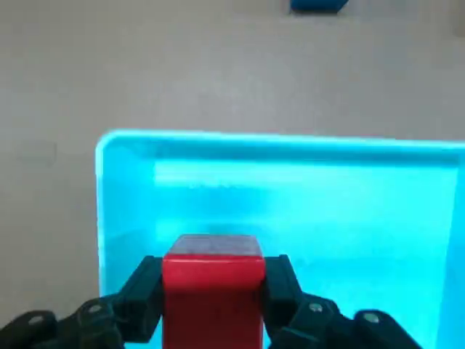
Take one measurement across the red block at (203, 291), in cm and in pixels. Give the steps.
Real size ≈ 4.1 cm
Opposite edges: (165, 291), (259, 291)
Size in pixels = 259 - 165 = 94 px
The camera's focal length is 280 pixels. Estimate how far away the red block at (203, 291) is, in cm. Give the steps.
Depth = focal length * real size / size in pixels = 280 * 4.1 / 94 = 12.2 cm
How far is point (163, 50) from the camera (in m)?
0.256
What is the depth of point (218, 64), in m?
0.259
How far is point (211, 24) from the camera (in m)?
0.255
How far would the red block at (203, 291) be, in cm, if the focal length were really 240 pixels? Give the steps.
Depth = focal length * real size / size in pixels = 240 * 4.1 / 94 = 10.5 cm
